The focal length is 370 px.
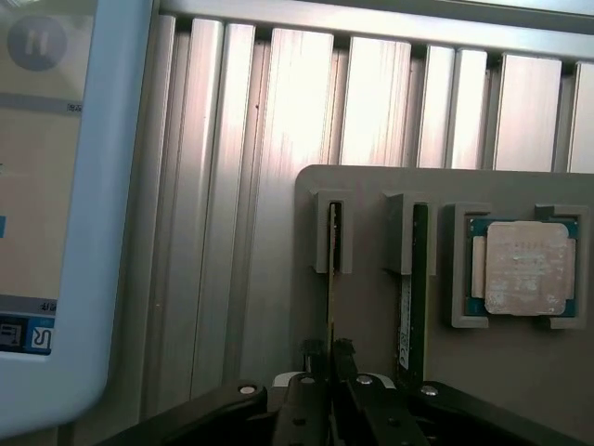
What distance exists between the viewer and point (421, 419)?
0.093 metres

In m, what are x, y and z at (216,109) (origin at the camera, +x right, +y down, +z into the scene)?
(-0.040, -0.059, 0.182)

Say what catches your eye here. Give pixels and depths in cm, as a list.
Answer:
- grey plastic holder (371, 199): 17.8 cm
- thin green ram stick (332, 266): 16.4 cm

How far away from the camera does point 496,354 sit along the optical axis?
0.180 metres

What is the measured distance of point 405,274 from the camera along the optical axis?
0.161 m

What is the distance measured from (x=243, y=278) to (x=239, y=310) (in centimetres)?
1.6

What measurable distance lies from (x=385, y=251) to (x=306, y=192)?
48 millimetres

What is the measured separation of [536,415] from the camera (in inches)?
7.15

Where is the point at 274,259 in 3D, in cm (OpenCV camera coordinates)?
(-1.1, 1.6, 18.0)

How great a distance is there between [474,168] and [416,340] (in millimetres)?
92

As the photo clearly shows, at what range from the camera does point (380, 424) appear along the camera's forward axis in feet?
0.262

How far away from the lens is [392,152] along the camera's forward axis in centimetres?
18.4

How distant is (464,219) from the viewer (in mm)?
171

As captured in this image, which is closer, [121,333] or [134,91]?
[134,91]

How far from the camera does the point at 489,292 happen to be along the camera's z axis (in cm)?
16.7

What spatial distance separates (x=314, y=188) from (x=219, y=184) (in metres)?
0.047

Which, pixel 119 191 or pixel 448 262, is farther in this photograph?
pixel 448 262
